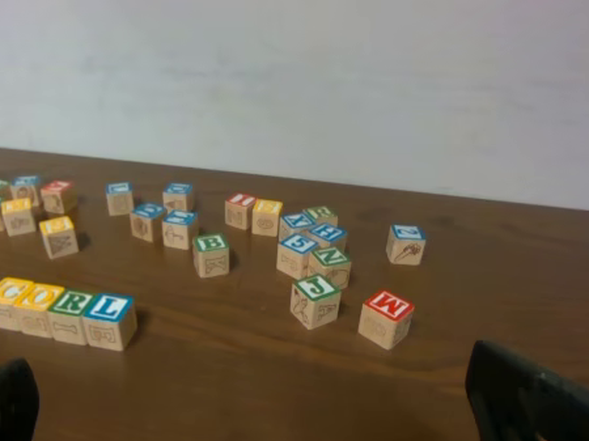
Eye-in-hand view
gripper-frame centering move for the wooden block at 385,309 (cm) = 11.2 right, 12.0 down
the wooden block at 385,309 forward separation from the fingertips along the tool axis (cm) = 20.6
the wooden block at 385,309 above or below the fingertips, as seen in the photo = above
